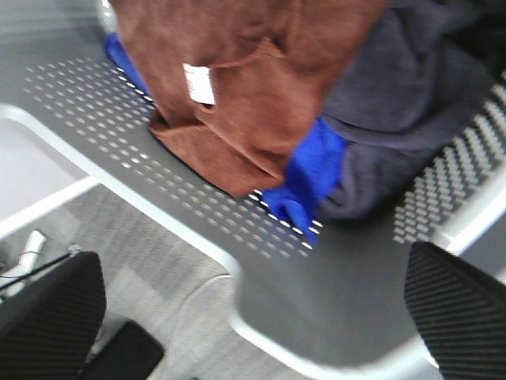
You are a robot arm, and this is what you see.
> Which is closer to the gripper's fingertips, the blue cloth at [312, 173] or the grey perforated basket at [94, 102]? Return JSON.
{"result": "blue cloth"}
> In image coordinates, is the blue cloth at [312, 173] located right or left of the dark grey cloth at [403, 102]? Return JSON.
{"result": "left"}
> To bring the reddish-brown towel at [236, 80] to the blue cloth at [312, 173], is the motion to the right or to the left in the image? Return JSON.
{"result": "right"}
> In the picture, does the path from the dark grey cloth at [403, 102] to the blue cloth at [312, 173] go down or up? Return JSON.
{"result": "down"}
